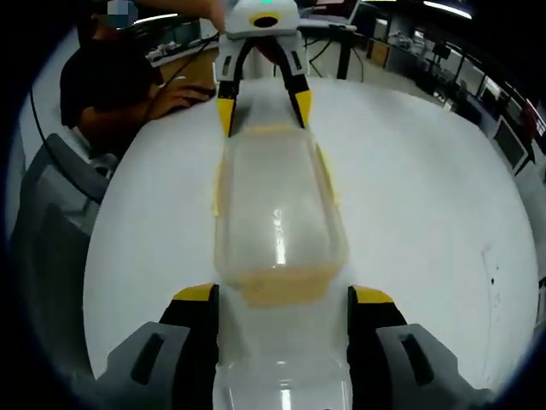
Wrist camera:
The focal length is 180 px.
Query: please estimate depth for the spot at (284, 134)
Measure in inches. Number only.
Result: 9
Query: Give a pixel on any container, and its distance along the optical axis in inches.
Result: (278, 213), 6 inches
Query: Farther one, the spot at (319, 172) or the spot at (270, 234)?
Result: spot at (319, 172)
